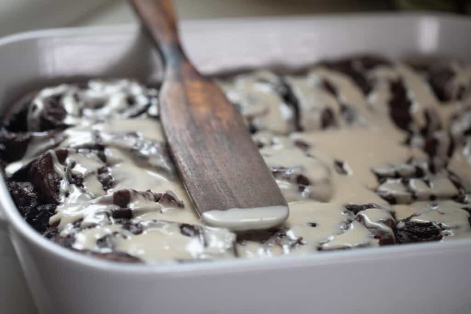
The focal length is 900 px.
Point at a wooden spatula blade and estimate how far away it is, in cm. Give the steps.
Position in the image: (218, 156)
Opposite edges: (171, 77), (259, 228)
Span in the image = √((259 - 171)² + (228 - 77)²) = 175 px
True span ≈ 10.0 cm
Depth = focal length · true span / span in the image = 900 · 10.0 / 175 = 51.4 cm
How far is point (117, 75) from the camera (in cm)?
62.5
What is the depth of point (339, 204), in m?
0.498
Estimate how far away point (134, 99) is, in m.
0.587
